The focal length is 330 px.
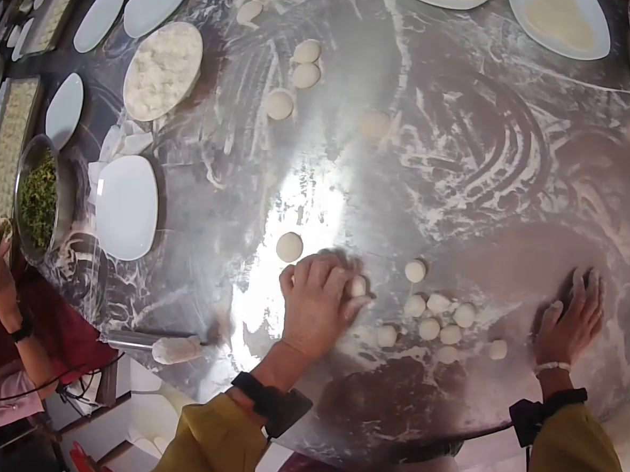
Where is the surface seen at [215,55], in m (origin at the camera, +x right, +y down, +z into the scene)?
(-0.172, -0.295, 0.467)

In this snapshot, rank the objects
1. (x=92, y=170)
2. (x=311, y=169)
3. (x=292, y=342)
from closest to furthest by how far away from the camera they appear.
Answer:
(x=292, y=342)
(x=311, y=169)
(x=92, y=170)

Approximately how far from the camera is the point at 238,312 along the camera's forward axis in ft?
1.584

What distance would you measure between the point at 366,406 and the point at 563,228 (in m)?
0.387

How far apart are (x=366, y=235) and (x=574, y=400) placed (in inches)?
14.08

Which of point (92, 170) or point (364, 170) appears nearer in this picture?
point (364, 170)

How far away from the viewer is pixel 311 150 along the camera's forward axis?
0.440m

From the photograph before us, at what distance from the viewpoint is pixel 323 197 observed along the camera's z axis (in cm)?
43.9

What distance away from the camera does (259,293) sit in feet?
1.549

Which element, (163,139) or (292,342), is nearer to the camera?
(292,342)

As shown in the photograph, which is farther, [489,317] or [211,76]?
[211,76]

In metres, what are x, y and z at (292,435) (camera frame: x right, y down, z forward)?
(-0.047, 0.341, 0.488)

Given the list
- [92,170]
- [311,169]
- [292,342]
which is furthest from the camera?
[92,170]

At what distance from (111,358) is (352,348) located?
2.886ft

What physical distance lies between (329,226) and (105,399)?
3.641 feet

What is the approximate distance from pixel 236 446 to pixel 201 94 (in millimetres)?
498

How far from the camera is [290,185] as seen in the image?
450mm

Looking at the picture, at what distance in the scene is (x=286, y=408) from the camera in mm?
358

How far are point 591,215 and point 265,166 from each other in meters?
0.478

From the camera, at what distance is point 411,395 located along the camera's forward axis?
42.6 cm

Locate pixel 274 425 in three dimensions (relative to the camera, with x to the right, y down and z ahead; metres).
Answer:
(-0.057, 0.238, 0.362)

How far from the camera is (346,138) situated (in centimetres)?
42.8

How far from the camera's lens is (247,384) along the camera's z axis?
0.348 m
